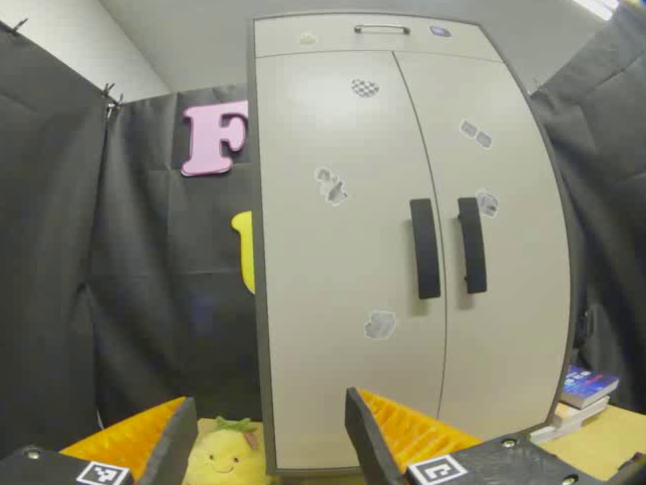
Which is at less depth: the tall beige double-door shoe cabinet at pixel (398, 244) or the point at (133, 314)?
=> The tall beige double-door shoe cabinet at pixel (398, 244)
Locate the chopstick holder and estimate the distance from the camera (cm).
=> Not in this picture
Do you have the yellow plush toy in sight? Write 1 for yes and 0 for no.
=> 1
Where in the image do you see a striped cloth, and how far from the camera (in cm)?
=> Not in view
